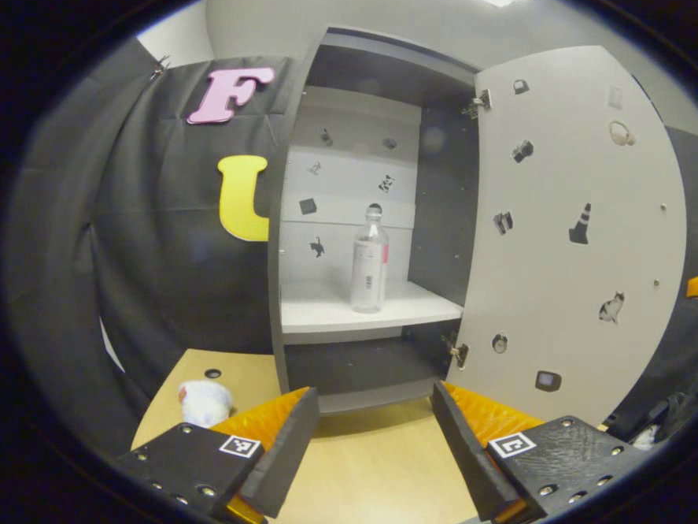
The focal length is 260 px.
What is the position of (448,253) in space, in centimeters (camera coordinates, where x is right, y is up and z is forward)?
(22.9, 2.3, 54.5)

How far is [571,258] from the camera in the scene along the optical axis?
0.24 meters

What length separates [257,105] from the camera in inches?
28.61

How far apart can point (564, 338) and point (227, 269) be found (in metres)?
0.87

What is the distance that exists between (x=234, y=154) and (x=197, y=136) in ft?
0.61

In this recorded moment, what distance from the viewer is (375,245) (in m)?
0.44

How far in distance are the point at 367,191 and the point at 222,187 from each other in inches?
18.50

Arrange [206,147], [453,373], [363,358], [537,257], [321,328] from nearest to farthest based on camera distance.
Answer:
[537,257], [321,328], [453,373], [363,358], [206,147]

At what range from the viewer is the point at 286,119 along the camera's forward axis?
306 millimetres

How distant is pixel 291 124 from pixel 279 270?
0.24 m

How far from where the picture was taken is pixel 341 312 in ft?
1.50

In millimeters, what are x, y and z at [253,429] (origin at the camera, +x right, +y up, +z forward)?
(-51, -94, 93)

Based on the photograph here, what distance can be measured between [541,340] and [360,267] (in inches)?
13.52

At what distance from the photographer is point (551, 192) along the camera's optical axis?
266 millimetres

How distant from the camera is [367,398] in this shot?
0.44 meters

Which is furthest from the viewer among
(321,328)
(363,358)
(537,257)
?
(363,358)

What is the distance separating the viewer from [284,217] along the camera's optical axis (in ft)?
2.04

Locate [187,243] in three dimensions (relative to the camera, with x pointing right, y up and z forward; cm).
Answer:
(-53.4, 6.6, 70.4)

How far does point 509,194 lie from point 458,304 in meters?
0.29

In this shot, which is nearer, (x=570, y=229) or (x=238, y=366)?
(x=570, y=229)

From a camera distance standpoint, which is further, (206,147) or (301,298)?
(206,147)

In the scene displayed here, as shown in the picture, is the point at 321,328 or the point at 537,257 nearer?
the point at 537,257

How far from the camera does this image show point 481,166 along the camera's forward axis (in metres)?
0.41
